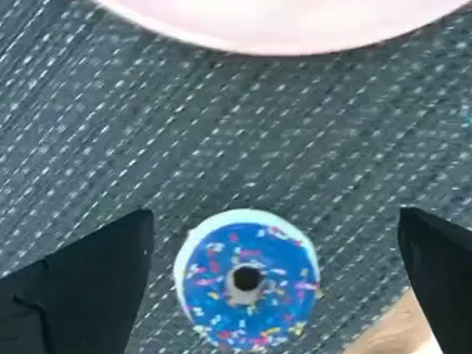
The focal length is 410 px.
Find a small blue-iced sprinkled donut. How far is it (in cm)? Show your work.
Location: (246, 275)
Edge pixels: (176, 279), (318, 279)
Span in the image = 318 - 176 = 142 px
Real span: about 4.8 cm
Distance = focal length * real span / span in the image = 410 * 4.8 / 142 = 13.9 cm
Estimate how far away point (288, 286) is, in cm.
13.6
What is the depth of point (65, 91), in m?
0.144
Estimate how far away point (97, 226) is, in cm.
15.2
